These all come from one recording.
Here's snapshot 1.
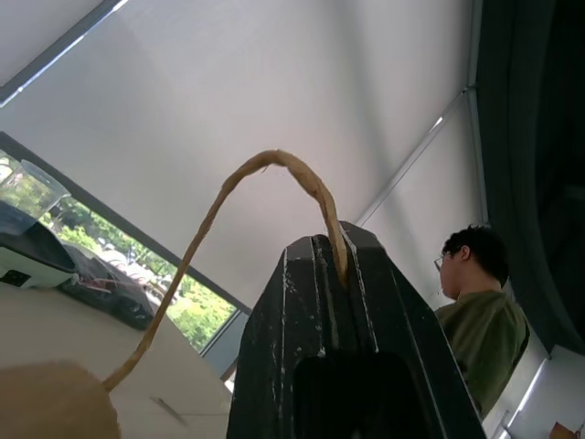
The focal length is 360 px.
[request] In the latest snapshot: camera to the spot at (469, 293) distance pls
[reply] Around 101.5 centimetres.
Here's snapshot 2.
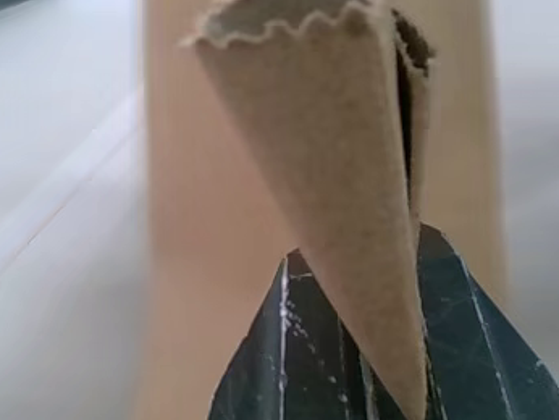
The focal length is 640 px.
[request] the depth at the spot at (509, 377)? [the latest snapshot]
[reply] It's roughly 6.1 centimetres from the lens.
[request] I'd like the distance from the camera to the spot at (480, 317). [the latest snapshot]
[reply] It's 6.8 centimetres away.
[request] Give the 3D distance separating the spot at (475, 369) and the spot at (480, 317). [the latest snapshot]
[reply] That's roughly 0.8 centimetres.
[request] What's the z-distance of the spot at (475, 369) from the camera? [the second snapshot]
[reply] It's about 6.1 centimetres away.
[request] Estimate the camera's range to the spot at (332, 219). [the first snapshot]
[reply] That's 8.1 centimetres.
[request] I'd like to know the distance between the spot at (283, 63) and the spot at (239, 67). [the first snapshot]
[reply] I get 14.8 centimetres.
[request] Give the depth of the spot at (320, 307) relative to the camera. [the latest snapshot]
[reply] Depth: 6.9 centimetres.
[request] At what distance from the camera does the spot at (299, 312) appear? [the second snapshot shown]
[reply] 6.9 centimetres, roughly.
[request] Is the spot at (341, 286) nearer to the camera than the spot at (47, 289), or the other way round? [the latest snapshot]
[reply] The spot at (341, 286) is in front.
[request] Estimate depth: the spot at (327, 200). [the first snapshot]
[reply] Looks like 8.4 centimetres.
